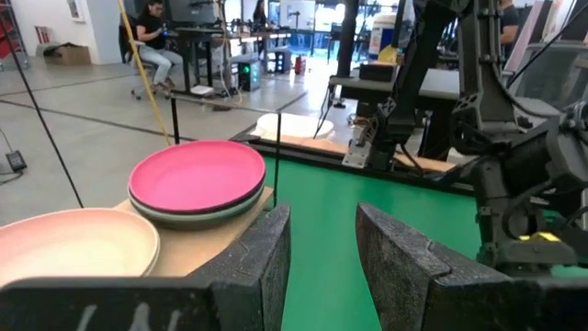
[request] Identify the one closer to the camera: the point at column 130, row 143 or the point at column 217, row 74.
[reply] point at column 130, row 143
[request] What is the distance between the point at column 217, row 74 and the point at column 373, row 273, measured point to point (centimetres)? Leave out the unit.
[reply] 460.5
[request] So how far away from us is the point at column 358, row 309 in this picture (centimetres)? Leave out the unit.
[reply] 35.9
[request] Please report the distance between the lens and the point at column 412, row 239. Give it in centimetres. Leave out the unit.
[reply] 7.4
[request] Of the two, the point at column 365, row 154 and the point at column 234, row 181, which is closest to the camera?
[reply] point at column 234, row 181
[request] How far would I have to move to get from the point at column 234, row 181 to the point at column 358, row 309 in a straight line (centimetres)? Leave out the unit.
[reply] 24.7
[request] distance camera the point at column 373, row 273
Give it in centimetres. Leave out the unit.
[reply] 8.7
